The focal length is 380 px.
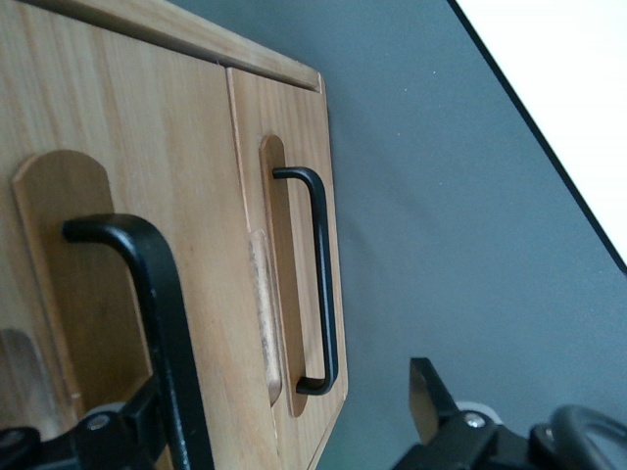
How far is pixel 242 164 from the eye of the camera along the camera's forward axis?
22.1cm

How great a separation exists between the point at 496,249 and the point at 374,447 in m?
0.277

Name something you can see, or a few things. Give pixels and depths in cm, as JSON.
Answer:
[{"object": "bottom drawer", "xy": [290, 112], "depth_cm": 28.4}]

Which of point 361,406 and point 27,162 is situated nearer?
point 27,162

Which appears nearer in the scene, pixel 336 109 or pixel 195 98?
pixel 195 98

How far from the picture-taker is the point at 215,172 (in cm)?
19.6

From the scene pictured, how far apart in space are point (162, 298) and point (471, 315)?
1.057 feet

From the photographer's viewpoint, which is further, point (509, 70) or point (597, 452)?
point (509, 70)

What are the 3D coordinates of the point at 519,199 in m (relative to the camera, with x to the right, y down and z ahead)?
(0.173, -0.031, 0.322)

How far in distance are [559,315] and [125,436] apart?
1.176ft

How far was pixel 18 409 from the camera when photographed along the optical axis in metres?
0.107

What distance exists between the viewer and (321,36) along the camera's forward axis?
34.6 centimetres

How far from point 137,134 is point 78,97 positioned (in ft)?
0.085

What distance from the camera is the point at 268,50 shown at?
25.4cm

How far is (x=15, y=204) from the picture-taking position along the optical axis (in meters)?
0.107

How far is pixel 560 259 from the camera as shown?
323 millimetres

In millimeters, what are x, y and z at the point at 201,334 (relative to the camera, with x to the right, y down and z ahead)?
(-58, 49, 185)

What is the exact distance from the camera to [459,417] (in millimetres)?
97
